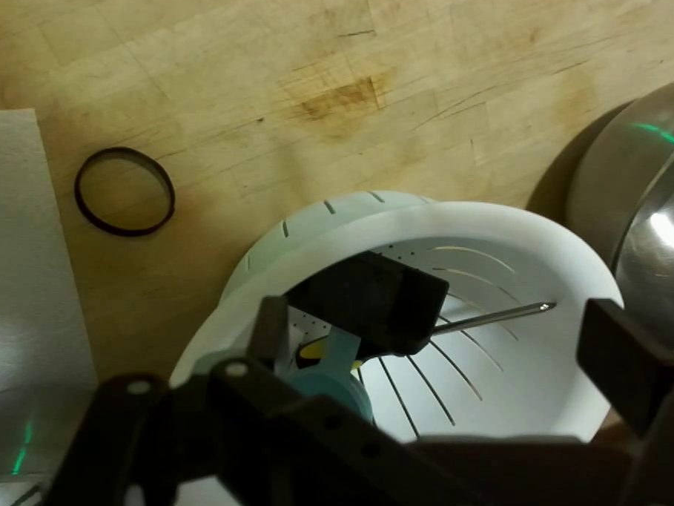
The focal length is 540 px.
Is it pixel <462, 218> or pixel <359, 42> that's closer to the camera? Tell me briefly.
Pixel <462, 218>, I think.
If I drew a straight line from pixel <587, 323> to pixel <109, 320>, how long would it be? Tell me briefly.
Roughly 34.0 centimeters in a straight line.
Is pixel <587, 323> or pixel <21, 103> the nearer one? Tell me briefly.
Pixel <587, 323>, by the look of it.
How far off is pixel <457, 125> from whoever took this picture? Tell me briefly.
I'd estimate 39.8 centimeters.
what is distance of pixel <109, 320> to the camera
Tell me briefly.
39.7 centimeters, roughly.
